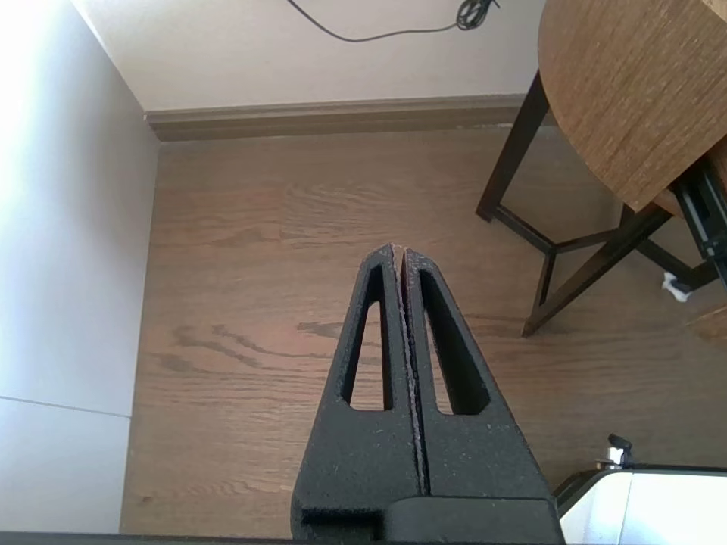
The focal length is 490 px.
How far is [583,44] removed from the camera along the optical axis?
1.127ft

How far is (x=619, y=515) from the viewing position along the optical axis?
1.578 ft

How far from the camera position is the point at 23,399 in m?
0.529

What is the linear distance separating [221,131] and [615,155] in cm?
72.4

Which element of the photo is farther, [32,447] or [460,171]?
[460,171]

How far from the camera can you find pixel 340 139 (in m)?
0.931

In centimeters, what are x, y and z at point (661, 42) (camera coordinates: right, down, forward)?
(17.6, -13.7, 29.4)

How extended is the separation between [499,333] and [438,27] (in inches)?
18.77

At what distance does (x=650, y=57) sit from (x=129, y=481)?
0.818 meters

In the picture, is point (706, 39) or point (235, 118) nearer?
point (706, 39)

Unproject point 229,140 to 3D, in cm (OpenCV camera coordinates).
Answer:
(-25.5, -25.0, 93.1)

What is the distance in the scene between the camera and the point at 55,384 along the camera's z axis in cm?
58.3

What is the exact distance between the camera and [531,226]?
0.815 m

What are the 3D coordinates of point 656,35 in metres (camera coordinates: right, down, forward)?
(0.174, -0.141, 0.295)

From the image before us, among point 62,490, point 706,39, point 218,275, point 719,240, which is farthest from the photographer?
point 218,275

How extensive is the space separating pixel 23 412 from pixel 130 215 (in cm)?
35.8

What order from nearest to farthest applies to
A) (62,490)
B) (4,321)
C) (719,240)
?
(719,240) → (4,321) → (62,490)

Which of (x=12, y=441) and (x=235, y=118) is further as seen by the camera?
(x=235, y=118)

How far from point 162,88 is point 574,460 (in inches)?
34.48

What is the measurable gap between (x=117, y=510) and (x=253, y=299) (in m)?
0.371

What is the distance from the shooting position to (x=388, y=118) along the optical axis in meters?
0.907

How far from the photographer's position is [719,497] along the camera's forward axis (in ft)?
1.583

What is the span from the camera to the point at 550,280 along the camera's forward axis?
0.786 m
